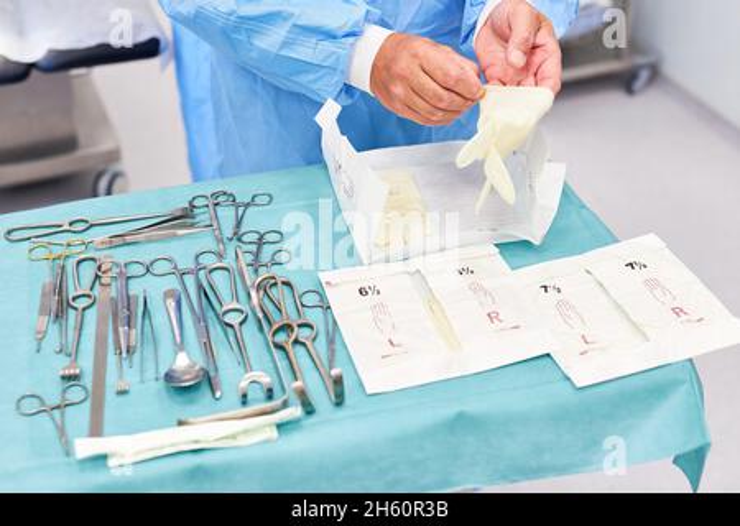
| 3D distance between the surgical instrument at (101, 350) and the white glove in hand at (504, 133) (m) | 0.5 |
